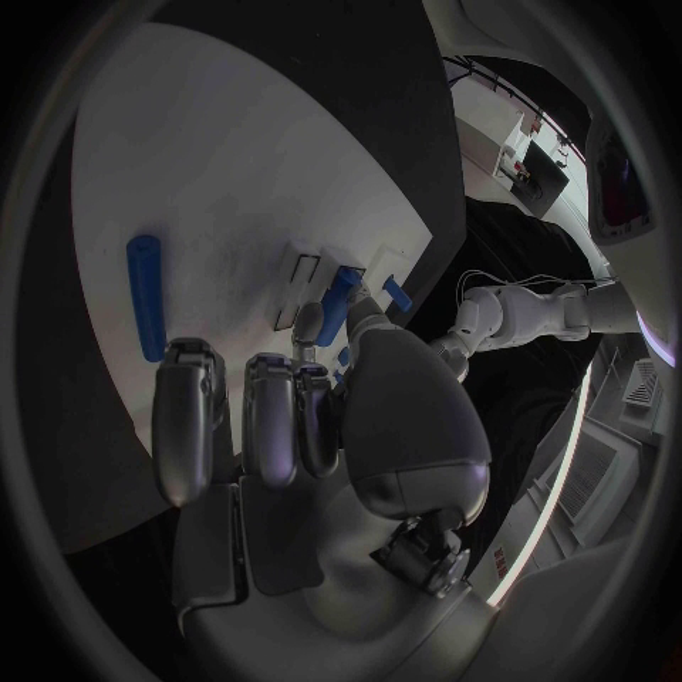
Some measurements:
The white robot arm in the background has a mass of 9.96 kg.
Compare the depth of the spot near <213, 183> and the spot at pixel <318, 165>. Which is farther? The spot at pixel <318, 165>.
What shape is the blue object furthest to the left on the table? It is a long, thin cylinder.
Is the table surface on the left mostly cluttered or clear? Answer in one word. Clear
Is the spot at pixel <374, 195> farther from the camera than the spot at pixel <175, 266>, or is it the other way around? The spot at pixel <374, 195>.
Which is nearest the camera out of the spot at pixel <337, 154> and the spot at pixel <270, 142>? The spot at pixel <270, 142>.
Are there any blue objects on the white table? Yes, there are.
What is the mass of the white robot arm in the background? The white robot arm in the background has a mass of 9.96 kg.
